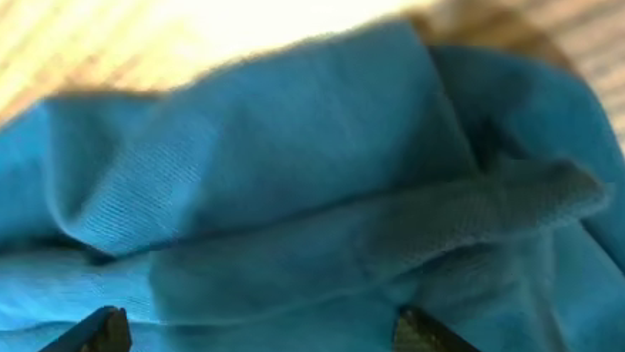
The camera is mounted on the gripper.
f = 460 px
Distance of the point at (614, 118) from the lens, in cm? Approx. 12.0 centimeters.
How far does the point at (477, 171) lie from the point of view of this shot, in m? Approx. 0.114 meters.
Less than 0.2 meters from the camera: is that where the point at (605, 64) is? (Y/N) Y.
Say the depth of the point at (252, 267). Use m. Approx. 0.115 meters.
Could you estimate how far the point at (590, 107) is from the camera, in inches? Approx. 4.5 inches.
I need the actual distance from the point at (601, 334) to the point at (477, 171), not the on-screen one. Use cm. Approx. 5.6 centimeters.
